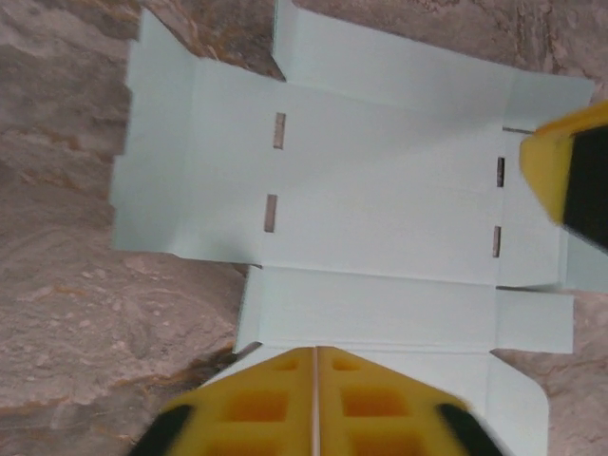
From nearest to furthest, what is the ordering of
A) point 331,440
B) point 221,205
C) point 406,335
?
point 331,440, point 221,205, point 406,335

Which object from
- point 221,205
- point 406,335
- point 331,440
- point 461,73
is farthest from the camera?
point 461,73

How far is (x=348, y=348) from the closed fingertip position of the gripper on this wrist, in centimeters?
11.8

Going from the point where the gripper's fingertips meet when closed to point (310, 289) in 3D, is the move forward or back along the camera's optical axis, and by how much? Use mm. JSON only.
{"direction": "forward", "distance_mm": 110}

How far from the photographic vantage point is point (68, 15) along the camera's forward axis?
179mm

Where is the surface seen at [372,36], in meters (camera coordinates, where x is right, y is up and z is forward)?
(0.038, 0.115, 0.222)

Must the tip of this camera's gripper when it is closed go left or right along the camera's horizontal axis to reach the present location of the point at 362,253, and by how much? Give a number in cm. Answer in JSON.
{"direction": "right", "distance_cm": 2.9}

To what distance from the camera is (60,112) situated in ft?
0.576

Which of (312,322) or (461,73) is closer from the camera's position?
(312,322)

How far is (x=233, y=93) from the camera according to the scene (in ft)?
0.650

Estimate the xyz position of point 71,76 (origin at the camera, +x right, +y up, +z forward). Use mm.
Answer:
(-114, 73, 178)

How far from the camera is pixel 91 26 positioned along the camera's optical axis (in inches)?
7.13

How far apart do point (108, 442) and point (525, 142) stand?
23.1 cm

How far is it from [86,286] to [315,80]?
16.0 cm

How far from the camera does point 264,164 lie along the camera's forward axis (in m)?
0.200

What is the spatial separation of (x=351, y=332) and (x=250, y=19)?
18.1 cm

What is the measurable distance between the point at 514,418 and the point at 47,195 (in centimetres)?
29.2

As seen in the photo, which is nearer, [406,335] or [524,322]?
[406,335]

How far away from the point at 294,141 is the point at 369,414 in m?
0.159

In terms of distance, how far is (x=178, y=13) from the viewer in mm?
192

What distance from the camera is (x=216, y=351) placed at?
188 mm

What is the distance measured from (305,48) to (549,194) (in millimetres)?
146

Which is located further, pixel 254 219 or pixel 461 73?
pixel 461 73

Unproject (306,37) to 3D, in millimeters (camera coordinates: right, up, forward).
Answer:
(-1, 108, 211)

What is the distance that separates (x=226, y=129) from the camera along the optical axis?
19.6 cm

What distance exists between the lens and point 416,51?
229 mm

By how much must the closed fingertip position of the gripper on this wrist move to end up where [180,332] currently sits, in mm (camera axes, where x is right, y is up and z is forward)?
(-65, -17, 91)
